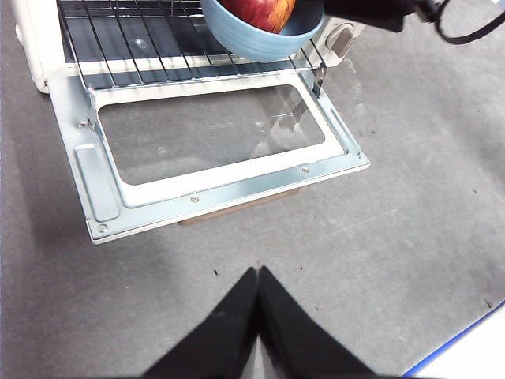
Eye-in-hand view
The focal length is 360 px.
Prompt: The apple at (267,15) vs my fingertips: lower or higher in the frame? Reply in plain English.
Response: In the frame, the apple at (267,15) appears higher than the fingertips.

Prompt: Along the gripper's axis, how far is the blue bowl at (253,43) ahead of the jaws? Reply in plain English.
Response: Along where the gripper points, the separation between its tips and the blue bowl at (253,43) is 23.8 centimeters.

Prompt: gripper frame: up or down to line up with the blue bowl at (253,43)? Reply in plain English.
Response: To aim directly at the blue bowl at (253,43), the end effector must shift, in its own frame, up.

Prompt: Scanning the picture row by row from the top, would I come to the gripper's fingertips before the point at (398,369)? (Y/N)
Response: Y.

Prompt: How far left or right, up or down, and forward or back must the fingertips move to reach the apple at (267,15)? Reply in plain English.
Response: Along the gripper's own axes, the apple at (267,15) is offset from the fingertips by 0.7 centimeters right, 10.5 centimeters up and 25.7 centimeters forward.

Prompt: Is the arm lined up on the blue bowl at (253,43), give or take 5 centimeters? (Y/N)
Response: N

